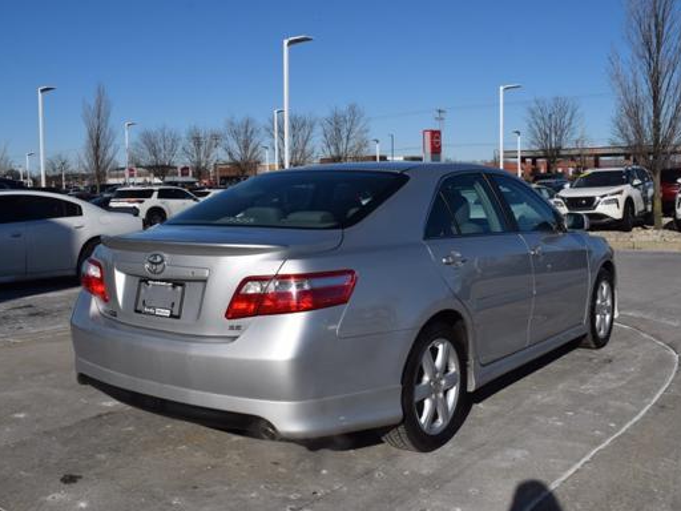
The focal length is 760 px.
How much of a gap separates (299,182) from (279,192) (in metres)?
0.14

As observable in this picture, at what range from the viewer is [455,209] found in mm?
4485

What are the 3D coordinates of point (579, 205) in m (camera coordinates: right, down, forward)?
(5.79, -1.21, 18.47)

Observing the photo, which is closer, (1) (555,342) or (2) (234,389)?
(2) (234,389)

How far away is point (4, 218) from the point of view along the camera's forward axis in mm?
10084

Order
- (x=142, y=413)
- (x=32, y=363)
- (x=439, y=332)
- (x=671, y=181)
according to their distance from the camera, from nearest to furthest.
(x=439, y=332), (x=142, y=413), (x=32, y=363), (x=671, y=181)

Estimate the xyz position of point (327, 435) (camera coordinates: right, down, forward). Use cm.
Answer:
(-6, 81, 342)

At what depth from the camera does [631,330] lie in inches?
287

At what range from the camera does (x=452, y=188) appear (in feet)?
15.0

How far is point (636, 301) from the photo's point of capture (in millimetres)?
9041

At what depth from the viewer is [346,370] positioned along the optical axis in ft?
11.2

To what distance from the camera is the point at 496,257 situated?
14.8ft

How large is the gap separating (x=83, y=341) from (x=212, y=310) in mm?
945

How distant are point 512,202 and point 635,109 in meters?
14.5

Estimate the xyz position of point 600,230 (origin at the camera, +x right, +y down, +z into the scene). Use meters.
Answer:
(6.58, -0.62, 19.26)

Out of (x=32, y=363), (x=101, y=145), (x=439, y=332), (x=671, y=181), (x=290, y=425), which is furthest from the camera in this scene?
(x=101, y=145)

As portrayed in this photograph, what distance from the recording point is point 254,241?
3.50m

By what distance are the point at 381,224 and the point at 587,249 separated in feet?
8.83

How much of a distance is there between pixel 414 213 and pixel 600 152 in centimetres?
8037

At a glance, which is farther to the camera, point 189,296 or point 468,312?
point 468,312

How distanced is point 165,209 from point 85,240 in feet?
51.0

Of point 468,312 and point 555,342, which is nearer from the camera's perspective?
point 468,312

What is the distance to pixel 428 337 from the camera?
151 inches
